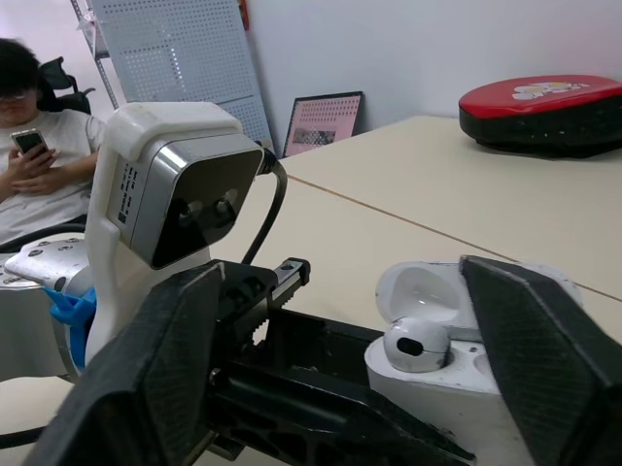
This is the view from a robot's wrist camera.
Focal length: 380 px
What's the depth to pixel (360, 91)? 91.2 cm
What's the depth to the earbud at (416, 344)? 9.2 cm
What's the depth to the seated person at (63, 201)? 101.5 cm
What's the depth to pixel (399, 309)? 10.8 cm
What's the depth to pixel (356, 192)? 48.0 cm
What's the depth to pixel (304, 144)? 103.5 cm
Say whether pixel (501, 126) is located less than 110 cm from the camera that shot this. Yes
